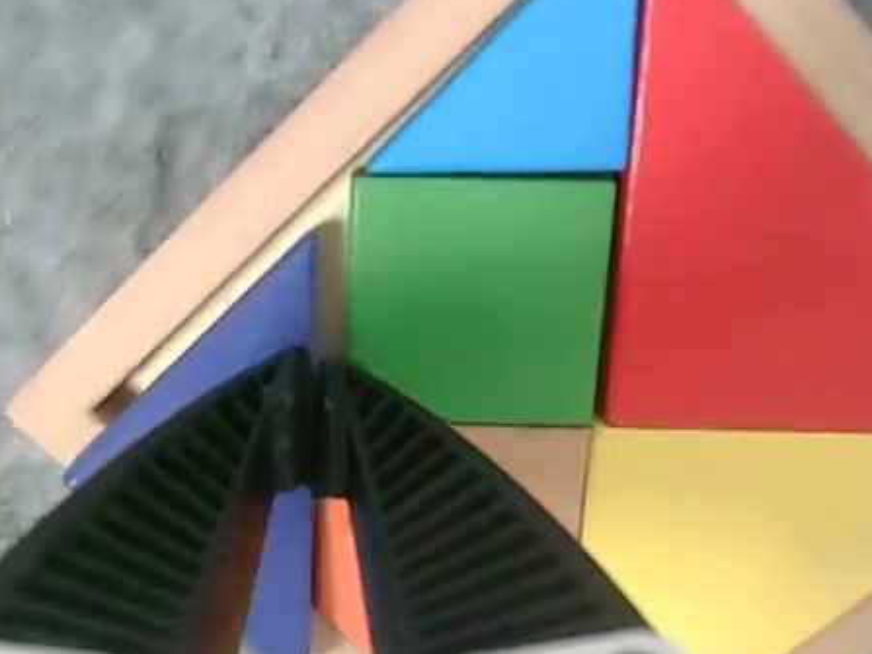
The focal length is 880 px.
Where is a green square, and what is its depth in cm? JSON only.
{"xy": [476, 274], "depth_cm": 12.0}
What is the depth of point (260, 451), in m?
0.11
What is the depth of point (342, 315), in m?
0.13
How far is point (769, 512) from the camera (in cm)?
13.1
